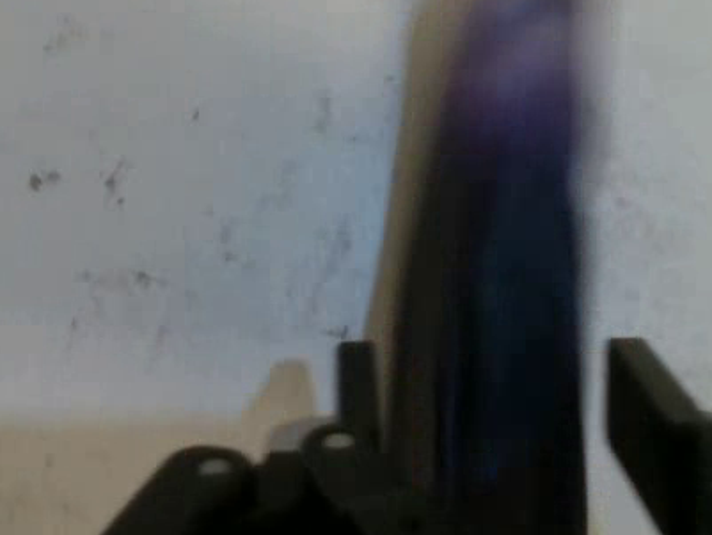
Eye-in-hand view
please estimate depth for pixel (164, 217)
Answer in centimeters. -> 24.1
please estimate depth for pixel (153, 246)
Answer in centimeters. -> 24.0
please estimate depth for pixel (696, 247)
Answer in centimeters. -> 25.6
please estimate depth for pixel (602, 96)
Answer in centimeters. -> 25.6
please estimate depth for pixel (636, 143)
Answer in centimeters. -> 25.6
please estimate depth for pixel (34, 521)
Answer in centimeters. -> 23.3
